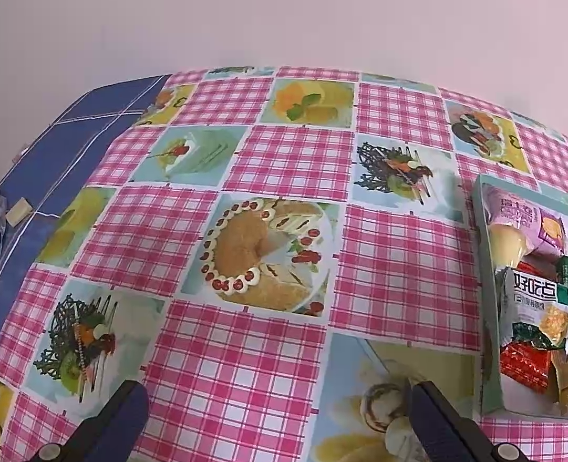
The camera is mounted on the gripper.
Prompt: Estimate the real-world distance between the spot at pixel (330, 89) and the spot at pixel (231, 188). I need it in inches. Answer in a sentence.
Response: The direct distance between the spot at pixel (330, 89) and the spot at pixel (231, 188) works out to 8.9 in.

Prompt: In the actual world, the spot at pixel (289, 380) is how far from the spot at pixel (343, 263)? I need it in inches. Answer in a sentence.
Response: The real-world distance between the spot at pixel (289, 380) and the spot at pixel (343, 263) is approximately 4.0 in.

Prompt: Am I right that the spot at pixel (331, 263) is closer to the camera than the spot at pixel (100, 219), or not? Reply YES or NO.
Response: YES

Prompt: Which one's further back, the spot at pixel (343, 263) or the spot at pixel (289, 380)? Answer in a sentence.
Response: In this photo, of the spot at pixel (343, 263) and the spot at pixel (289, 380), the more distant one is the spot at pixel (343, 263).

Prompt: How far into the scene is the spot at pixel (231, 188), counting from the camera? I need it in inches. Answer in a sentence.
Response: The distance between the camera and the spot at pixel (231, 188) comes out to 12.5 in.

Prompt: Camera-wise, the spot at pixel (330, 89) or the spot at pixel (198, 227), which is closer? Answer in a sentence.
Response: Checking the spot at pixel (330, 89) against the spot at pixel (198, 227), the one with less depth is the spot at pixel (198, 227).

